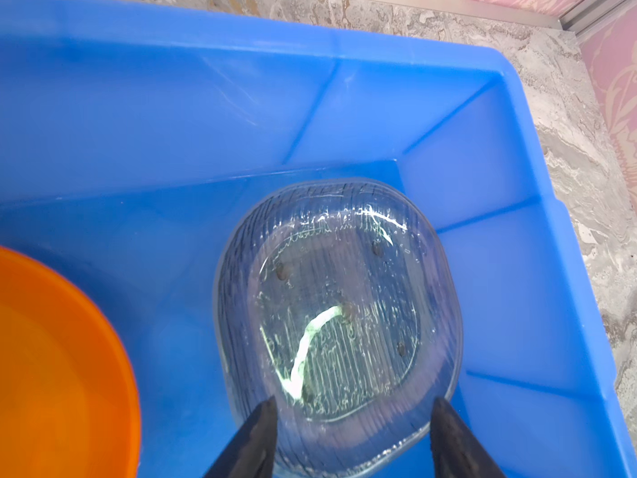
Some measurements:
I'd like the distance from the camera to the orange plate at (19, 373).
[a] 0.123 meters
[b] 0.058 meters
a
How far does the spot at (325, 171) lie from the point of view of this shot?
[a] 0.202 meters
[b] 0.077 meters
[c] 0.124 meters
a
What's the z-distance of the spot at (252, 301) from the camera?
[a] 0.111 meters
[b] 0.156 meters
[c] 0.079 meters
b
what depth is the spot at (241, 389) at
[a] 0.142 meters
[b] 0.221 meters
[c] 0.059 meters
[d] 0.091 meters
a
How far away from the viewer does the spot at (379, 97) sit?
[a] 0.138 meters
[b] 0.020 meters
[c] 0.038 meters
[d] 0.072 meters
a
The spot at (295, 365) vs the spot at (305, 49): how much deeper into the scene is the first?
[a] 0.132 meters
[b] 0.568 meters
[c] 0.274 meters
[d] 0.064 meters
d
